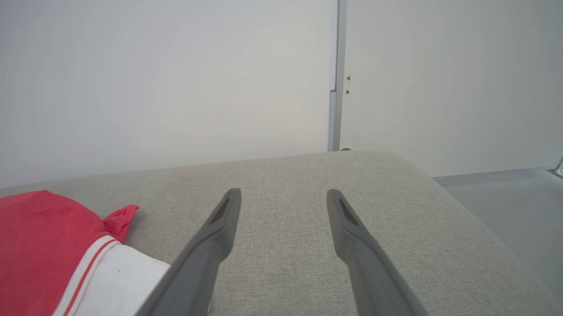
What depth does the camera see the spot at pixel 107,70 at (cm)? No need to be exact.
52 centimeters

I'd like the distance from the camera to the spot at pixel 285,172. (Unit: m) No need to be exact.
0.41 meters

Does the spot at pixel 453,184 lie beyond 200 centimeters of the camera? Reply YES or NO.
NO

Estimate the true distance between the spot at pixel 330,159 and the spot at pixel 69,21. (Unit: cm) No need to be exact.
66 centimeters

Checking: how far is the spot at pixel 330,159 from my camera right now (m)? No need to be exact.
0.45 meters

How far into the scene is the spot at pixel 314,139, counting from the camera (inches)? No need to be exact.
26 inches

